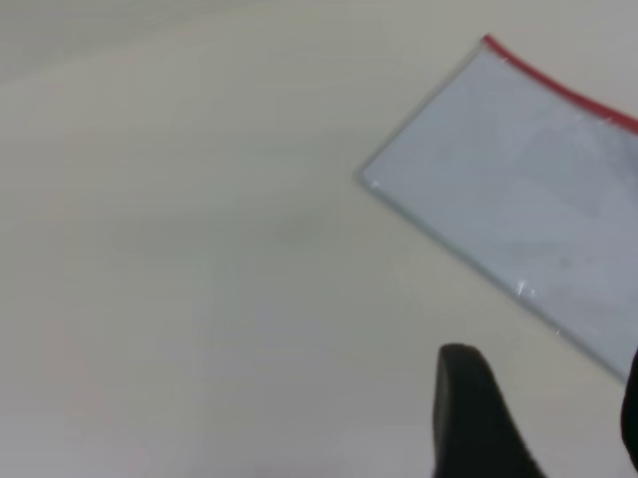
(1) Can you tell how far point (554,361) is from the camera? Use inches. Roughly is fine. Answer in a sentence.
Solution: The depth is 21in.
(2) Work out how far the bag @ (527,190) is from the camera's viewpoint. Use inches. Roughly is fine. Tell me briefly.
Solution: Roughly 24in from the viewpoint.
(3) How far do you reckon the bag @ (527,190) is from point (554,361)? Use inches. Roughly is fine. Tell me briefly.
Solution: About 7in.
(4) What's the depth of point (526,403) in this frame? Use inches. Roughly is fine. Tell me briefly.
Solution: Estimated at 20in.
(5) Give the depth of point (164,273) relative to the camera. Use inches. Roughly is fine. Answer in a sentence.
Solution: It's 22in away.
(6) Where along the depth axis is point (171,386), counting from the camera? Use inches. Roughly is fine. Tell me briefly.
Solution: 20in or so.
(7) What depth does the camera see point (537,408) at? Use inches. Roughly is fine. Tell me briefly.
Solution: Roughly 20in from the viewpoint.
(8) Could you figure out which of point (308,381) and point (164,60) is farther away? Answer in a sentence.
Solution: Point (164,60) is the more distant one.
